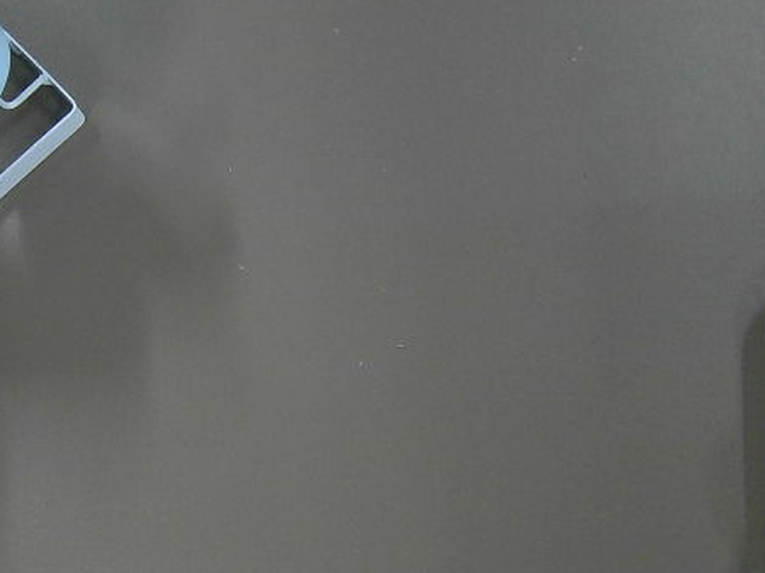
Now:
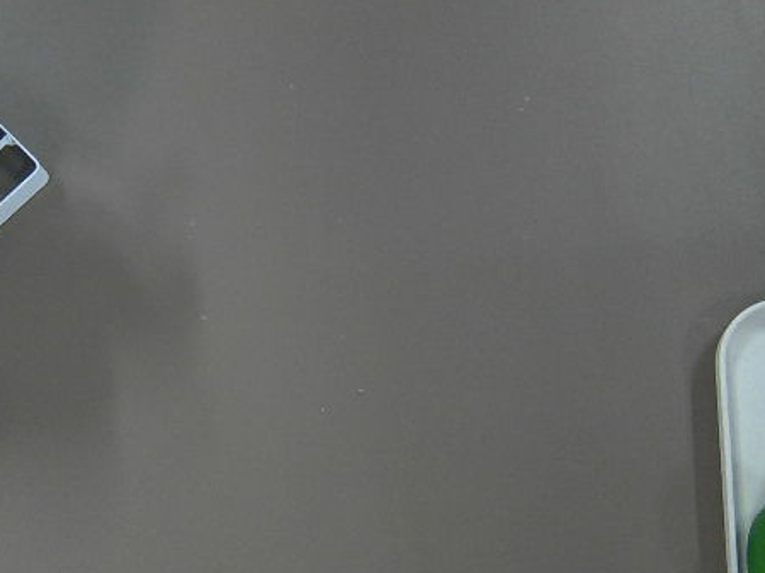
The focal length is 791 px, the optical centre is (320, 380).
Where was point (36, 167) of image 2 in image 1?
[72, 108]
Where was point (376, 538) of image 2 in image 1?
[413, 496]
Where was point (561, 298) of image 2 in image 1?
[611, 255]
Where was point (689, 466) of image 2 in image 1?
[738, 432]
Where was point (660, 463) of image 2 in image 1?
[708, 427]
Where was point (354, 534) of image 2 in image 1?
[390, 492]
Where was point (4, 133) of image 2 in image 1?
[40, 72]
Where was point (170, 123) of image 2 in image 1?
[210, 66]
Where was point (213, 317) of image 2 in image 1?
[250, 266]
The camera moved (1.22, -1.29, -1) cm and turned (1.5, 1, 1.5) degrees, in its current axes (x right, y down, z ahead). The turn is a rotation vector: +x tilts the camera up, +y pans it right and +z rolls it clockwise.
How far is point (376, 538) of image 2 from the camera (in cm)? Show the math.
Same point in image 1: (413, 496)
Lens distortion: small
With the camera's turn undone = (413, 496) rotated by (-1.5, -1, -1.5) degrees = (403, 515)
Parallax in x = 403 − 376 = 27 px
Pixels from centre = 403 − 320 = 83 px
Depth = (focal length × move right − pixels from centre × move ahead) / parallax = (791 × 1.22 − 83 × (-1)) / 27 = (965.02 − (-83)) / 27 = 1048.02 / 27 = 38.8 cm
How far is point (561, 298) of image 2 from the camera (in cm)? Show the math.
Same point in image 1: (611, 255)
Lens distortion: small
With the camera's turn undone = (611, 255) rotated by (-1.5, -1, -1.5) degrees = (591, 270)
Parallax in x = 591 − 561 = 30 px
Pixels from centre = 591 − 320 = 271 px
Depth = (focal length × move right − pixels from centre × move ahead) / parallax = (791 × 1.22 − 271 × (-1)) / 30 = (965.02 − (-271)) / 30 = 1236.02 / 30 = 41.2 cm
